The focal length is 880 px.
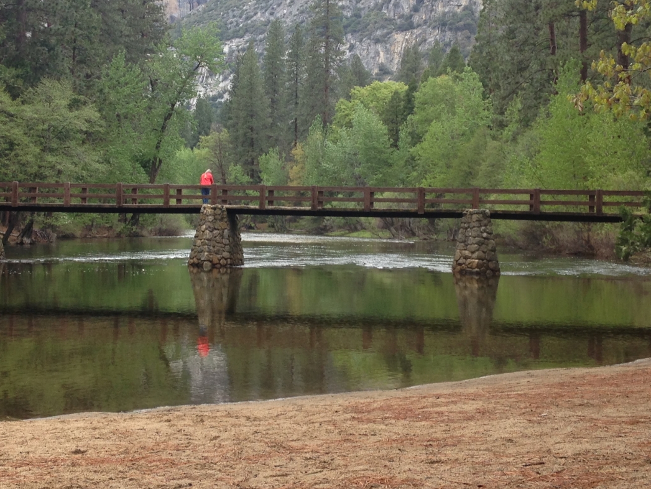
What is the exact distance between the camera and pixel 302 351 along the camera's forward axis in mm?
15116

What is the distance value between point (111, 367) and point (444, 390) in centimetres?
517

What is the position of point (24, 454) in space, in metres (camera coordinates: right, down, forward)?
(-2.33, 1.62, 6.79)

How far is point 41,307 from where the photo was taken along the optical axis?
66.0 ft

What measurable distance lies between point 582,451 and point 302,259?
30.6 metres

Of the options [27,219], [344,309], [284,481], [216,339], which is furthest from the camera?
[27,219]

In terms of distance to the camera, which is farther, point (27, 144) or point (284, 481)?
point (27, 144)

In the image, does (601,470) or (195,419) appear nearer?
(601,470)

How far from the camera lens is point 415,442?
7.14 metres

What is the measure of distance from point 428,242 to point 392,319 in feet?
111

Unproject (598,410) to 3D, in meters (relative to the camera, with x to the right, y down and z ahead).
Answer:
(2.46, 1.49, 8.42)

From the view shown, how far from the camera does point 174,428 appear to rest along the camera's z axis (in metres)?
7.98

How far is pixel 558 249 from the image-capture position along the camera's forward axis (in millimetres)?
41951

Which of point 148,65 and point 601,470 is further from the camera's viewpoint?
point 148,65

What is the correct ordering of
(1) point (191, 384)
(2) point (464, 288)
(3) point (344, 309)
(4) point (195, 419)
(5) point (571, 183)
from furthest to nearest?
1. (5) point (571, 183)
2. (2) point (464, 288)
3. (3) point (344, 309)
4. (1) point (191, 384)
5. (4) point (195, 419)

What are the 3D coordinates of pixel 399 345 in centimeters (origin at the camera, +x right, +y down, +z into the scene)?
(128, 177, 1601)

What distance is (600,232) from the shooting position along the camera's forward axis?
3917 cm

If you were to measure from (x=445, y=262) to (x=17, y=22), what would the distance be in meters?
27.2

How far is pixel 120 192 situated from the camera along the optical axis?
32.0 m

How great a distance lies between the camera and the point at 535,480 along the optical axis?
5843mm

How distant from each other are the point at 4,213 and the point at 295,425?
145 ft

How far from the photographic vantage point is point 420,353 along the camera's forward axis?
49.6 ft

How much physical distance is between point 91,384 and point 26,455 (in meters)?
5.12
